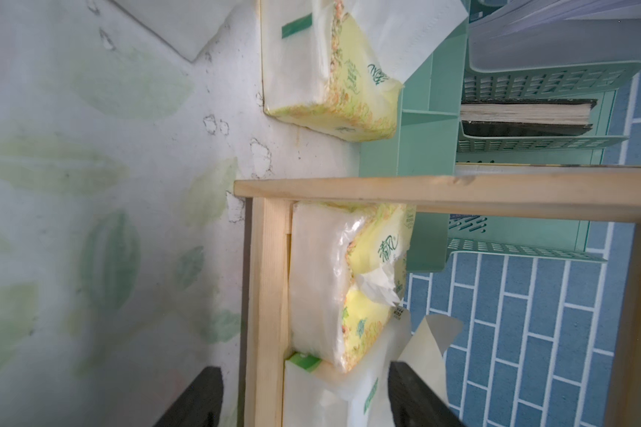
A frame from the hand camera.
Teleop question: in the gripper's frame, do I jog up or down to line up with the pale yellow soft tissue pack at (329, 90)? up
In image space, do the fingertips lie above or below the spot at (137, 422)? above
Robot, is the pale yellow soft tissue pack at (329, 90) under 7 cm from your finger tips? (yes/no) no
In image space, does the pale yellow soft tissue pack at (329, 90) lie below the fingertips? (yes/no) no
